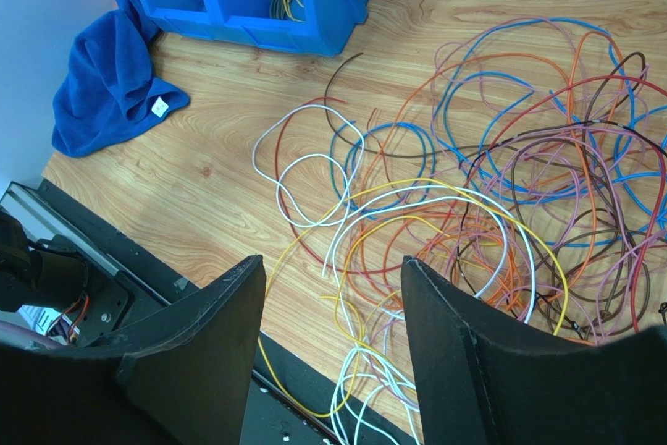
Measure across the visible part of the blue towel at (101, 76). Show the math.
Actual span ≈ 16.8 cm
Edges: (82, 31), (128, 139)
Span in the image = √((128 - 82)² + (139 - 31)²) = 117 px
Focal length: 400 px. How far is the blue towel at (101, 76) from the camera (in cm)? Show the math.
Depth = focal length × actual span / span in the image = 400 × 16.8 / 117 = 57.4 cm
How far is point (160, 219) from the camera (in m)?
0.485
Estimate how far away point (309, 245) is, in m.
0.381
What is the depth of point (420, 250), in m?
0.325
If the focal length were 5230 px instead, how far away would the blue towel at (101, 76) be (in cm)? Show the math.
Depth = focal length × actual span / span in the image = 5230 × 16.8 / 117 = 751.0 cm
